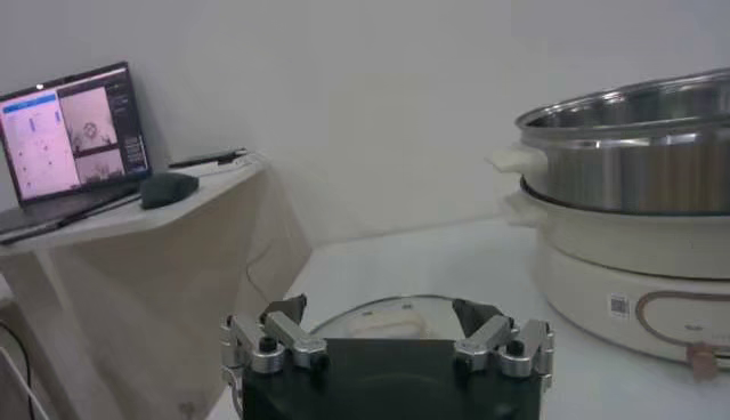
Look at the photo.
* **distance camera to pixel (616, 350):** 371 mm.
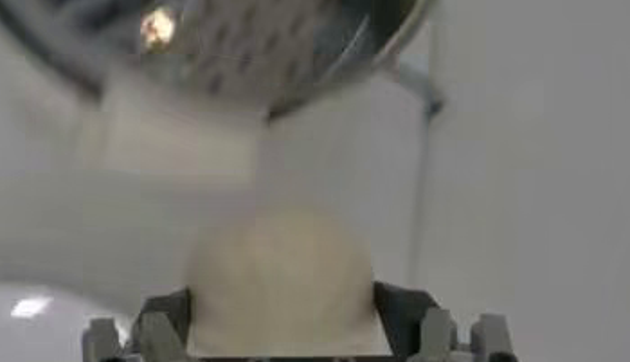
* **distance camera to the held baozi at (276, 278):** 229 mm.
